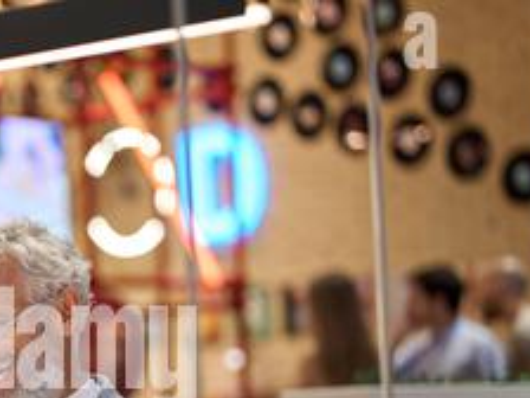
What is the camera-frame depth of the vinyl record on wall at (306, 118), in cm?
1232.0
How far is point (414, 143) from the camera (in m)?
11.914
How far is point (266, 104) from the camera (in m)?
12.391
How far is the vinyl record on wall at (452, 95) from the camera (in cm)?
1176.6
